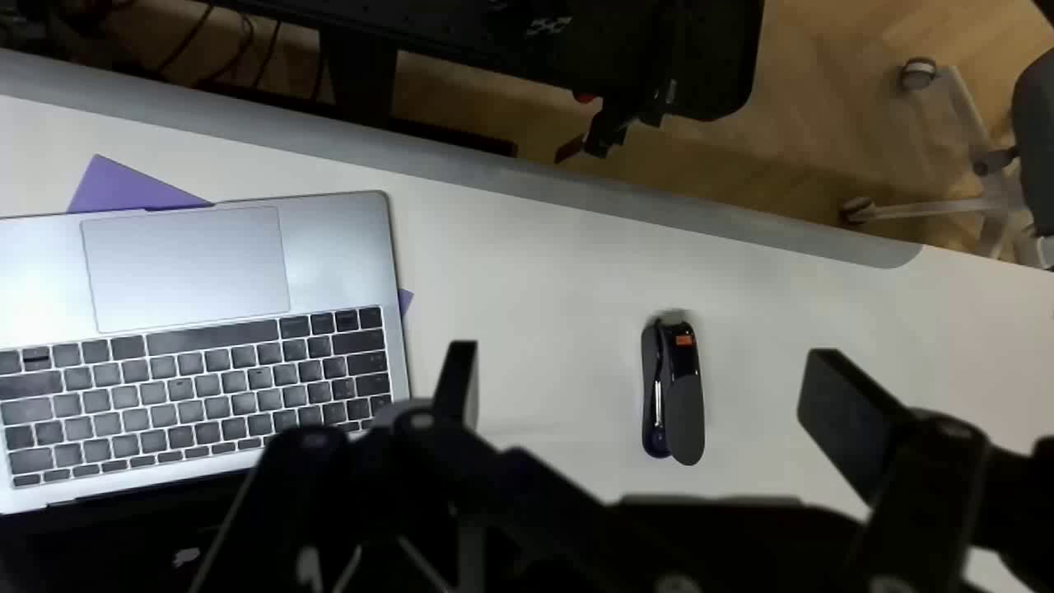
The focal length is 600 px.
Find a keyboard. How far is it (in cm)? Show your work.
Pixel: (126, 402)
Endpoints: (185, 329), (204, 456)
Apparent span = √((204 - 185)² + (456 - 329)²) = 128 px
Physical span ≈ 10.1 cm
Depth = focal length · physical span / apparent span = 600 · 10.1 / 128 = 47.3 cm
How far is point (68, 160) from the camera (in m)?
0.45
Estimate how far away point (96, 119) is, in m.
0.45
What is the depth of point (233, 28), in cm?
110.1
